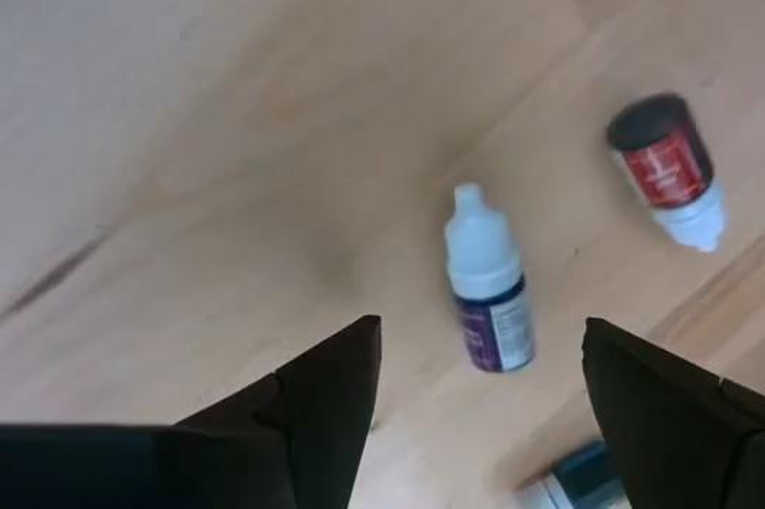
Do you know how far the fingertips are from the small bottle at pixel (484, 264)? (Unit: mm) Leave out the unit.
=> 17
